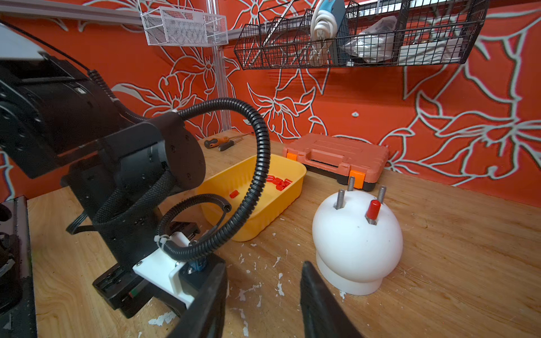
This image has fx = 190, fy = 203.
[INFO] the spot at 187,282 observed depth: 6.6 in
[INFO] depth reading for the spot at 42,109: 5.9 in
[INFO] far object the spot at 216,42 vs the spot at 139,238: the spot at 216,42
